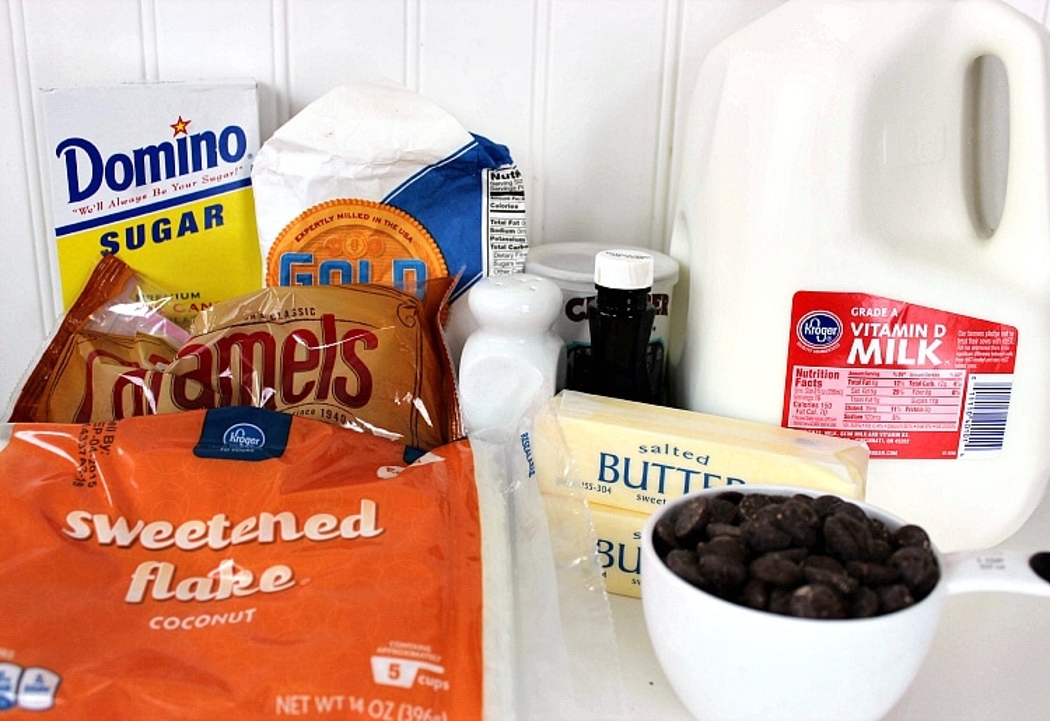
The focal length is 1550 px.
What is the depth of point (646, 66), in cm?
72.2
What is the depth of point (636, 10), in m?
0.712
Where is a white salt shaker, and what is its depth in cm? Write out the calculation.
Pixel: (510, 353)
Endpoints: (493, 438), (527, 273)
Apparent size = √((527 - 493)² + (438 - 273)²) = 168 px
Physical size ≈ 7.1 cm
Distance from the camera = focal length × physical size / apparent size = 1550 × 7.1 / 168 = 65.5 cm
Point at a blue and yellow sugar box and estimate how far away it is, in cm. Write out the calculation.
Pixel: (154, 186)
Endpoints: (76, 88), (244, 293)
Apparent size = √((244 - 76)² + (293 - 88)²) = 265 px
Physical size ≈ 12.0 cm
Distance from the camera = focal length × physical size / apparent size = 1550 × 12.0 / 265 = 70.2 cm
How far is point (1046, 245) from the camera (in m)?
0.615
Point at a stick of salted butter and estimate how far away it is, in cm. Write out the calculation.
Pixel: (681, 452)
Endpoints: (532, 444), (865, 466)
Apparent size = √((865 - 532)² + (466 - 444)²) = 334 px
Physical size ≈ 12.9 cm
Distance from the camera = focal length × physical size / apparent size = 1550 × 12.9 / 334 = 59.9 cm
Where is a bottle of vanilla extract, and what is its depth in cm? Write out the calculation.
Pixel: (622, 328)
Endpoints: (620, 249), (623, 399)
Apparent size = √((623 - 620)² + (399 - 249)²) = 150 px
Physical size ≈ 6.2 cm
Distance from the camera = focal length × physical size / apparent size = 1550 × 6.2 / 150 = 64.1 cm
